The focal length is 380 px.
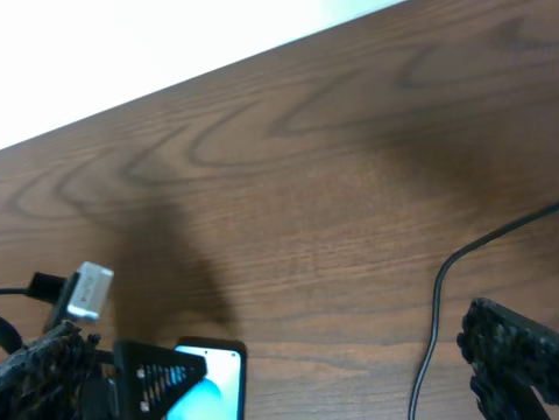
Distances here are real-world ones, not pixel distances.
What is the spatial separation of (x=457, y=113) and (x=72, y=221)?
0.449 meters

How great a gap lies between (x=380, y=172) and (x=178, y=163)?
225 mm

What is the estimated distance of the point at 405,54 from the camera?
0.385m

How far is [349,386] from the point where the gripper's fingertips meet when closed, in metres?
0.254

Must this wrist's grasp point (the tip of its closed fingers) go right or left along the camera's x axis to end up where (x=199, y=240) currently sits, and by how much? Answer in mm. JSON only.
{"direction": "left", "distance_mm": 80}

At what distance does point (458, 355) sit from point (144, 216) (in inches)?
13.28

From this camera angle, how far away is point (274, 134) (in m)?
0.406

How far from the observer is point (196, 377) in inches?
11.41

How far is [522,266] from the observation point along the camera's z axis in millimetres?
302

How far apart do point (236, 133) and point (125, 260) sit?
19.1 centimetres

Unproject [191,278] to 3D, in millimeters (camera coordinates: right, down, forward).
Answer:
(-91, 71, 388)

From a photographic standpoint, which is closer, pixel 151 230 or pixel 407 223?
pixel 407 223

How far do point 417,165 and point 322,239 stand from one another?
0.360 ft

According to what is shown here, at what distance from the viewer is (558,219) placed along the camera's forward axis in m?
0.303

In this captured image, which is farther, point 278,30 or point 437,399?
point 278,30

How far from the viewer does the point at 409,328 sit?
0.313 m

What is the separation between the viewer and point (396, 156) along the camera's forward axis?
0.357m

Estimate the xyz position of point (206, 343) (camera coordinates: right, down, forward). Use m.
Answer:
(-0.071, 0.129, 0.362)

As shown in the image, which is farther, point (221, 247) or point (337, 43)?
point (337, 43)

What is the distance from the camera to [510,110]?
0.338 meters

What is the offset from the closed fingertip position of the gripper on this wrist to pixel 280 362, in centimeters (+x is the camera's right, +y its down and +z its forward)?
(0.5, 10.1, 24.2)

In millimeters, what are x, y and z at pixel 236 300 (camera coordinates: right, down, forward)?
(-42, 88, 365)

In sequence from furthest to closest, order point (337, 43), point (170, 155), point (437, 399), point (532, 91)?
point (170, 155) → point (337, 43) → point (532, 91) → point (437, 399)

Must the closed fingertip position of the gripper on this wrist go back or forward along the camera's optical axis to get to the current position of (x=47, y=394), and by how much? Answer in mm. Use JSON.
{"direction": "back", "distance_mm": 17}

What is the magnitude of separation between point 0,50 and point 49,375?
44.3cm

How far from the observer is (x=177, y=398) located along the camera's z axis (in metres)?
0.273

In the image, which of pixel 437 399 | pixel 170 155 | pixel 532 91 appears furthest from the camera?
pixel 170 155
